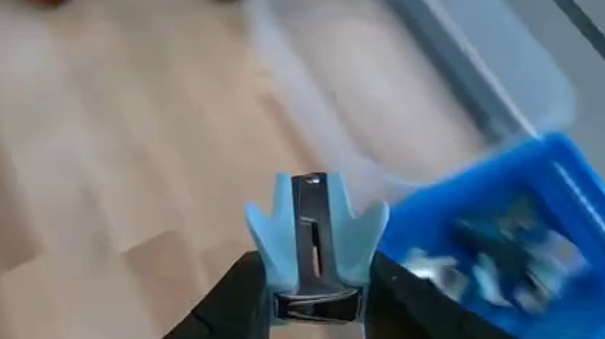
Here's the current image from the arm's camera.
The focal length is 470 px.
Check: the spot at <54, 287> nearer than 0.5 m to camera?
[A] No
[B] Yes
[B]

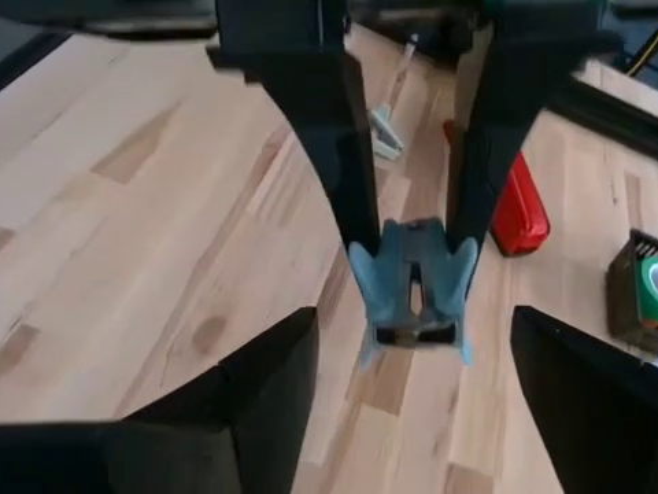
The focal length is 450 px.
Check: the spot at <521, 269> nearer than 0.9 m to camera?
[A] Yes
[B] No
[A]

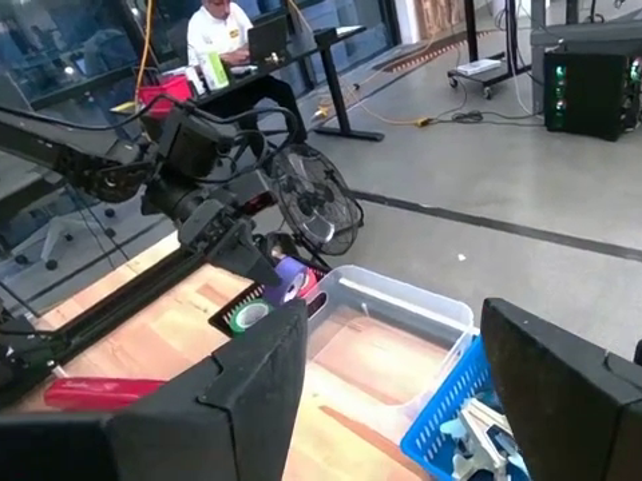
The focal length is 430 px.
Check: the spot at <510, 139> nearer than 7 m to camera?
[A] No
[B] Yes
[B]

